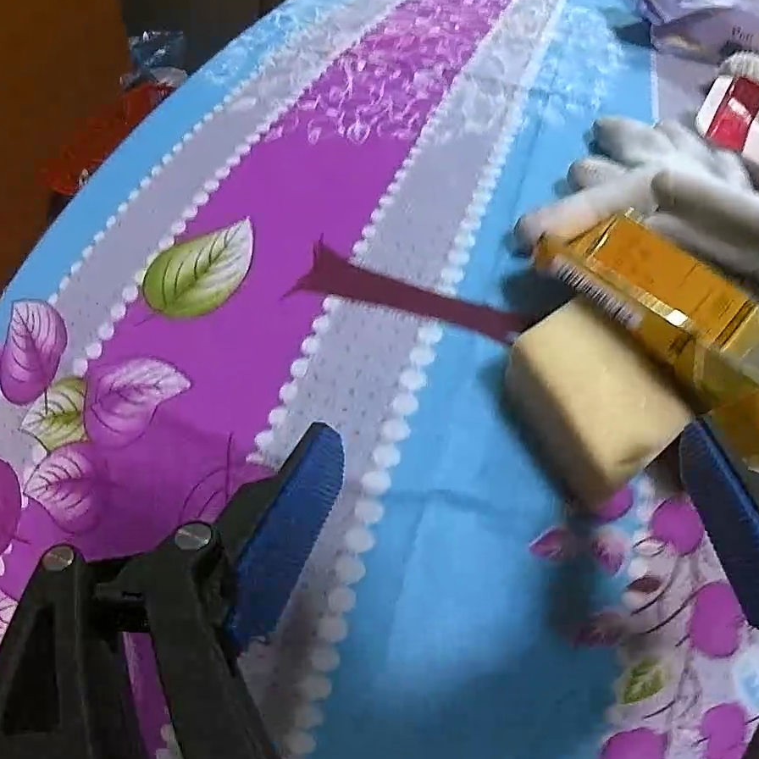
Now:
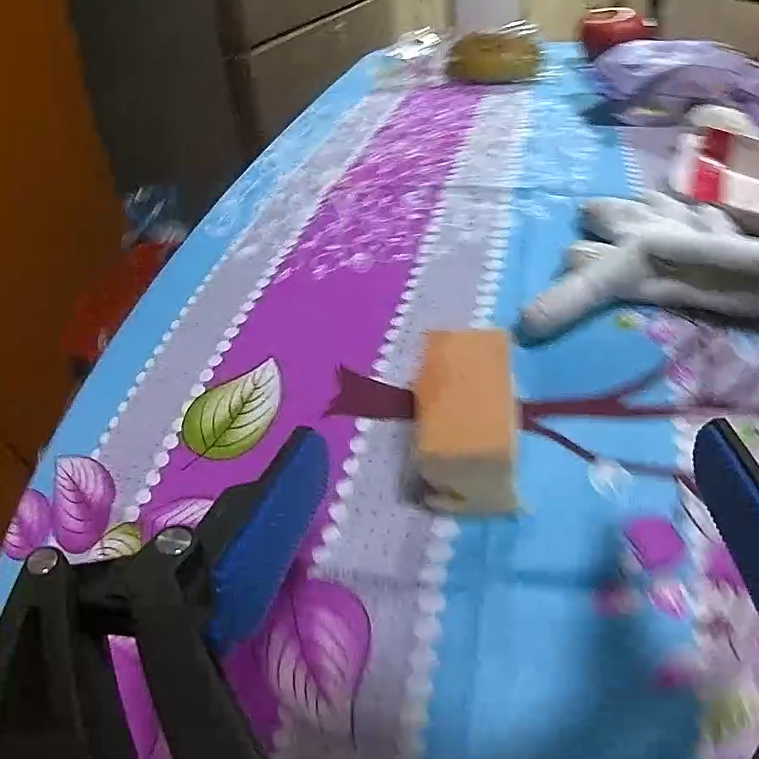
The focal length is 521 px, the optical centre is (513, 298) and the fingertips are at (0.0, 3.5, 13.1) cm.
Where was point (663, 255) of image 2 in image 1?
[673, 191]
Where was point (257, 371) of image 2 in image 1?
[230, 230]
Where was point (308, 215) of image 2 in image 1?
[314, 76]
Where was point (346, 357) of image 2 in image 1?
[325, 232]
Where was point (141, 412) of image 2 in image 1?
[104, 260]
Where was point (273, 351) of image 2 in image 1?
[250, 211]
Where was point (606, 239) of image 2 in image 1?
[617, 161]
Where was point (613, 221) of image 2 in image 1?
[628, 144]
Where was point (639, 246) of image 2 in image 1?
[651, 177]
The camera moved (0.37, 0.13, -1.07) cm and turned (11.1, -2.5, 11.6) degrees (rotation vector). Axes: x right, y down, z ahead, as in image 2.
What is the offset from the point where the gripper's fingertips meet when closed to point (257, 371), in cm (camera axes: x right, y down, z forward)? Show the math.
Match in image 1: (230, 230)
Lens distortion: too large to triangulate
Depth by eye ≈ 19.1 cm
Right of the camera ≈ -10.4 cm
Down from the camera ≈ 2.9 cm
From the fingertips = (right, down, depth) − fingertips = (-10.4, 2.9, 19.1) − (0.0, 3.5, 13.1) = (-10.4, -0.6, 6.0) cm
Is that point where the fingertips would close? no
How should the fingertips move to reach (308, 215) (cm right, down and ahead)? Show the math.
Match in image 1: (314, 76)
Lens distortion: too large to triangulate
Depth by eye ≈ 28.2 cm
Right of the camera ≈ -11.8 cm
Down from the camera ≈ -4.8 cm
From the fingertips = (right, down, depth) − fingertips = (-11.8, -4.8, 28.2) − (0.0, 3.5, 13.1) = (-11.8, -8.3, 15.1) cm
Is that point where the fingertips would close? no
